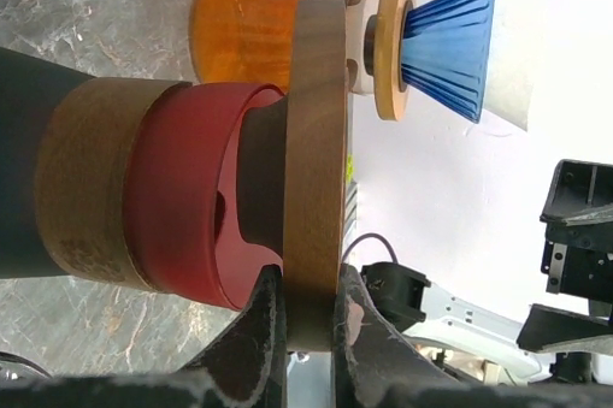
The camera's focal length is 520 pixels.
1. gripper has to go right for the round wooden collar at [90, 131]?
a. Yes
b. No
b
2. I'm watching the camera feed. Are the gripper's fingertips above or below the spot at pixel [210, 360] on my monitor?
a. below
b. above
b
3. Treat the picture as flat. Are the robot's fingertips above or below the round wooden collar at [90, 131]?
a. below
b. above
a
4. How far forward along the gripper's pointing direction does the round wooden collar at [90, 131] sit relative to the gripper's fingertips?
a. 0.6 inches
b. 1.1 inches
b
